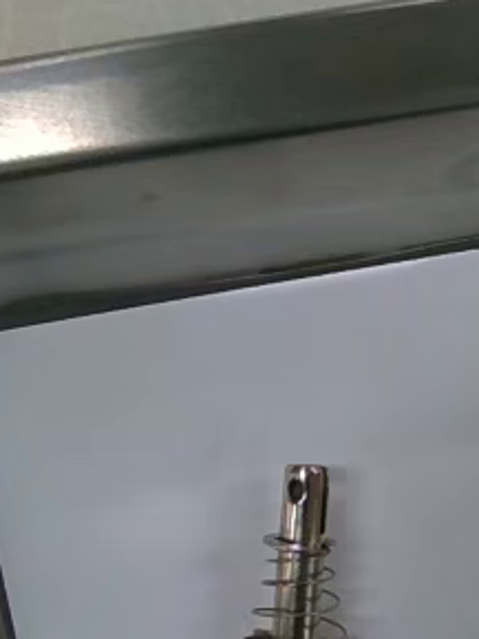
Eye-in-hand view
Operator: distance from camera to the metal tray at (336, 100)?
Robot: About 91 mm.
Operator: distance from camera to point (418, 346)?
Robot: About 118 mm.
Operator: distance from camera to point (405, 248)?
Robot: About 119 mm.
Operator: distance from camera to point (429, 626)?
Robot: About 115 mm.
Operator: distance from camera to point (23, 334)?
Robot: About 115 mm.
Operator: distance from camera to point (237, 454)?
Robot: About 116 mm.
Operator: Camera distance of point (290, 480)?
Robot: About 114 mm.
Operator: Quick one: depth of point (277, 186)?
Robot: About 100 mm.
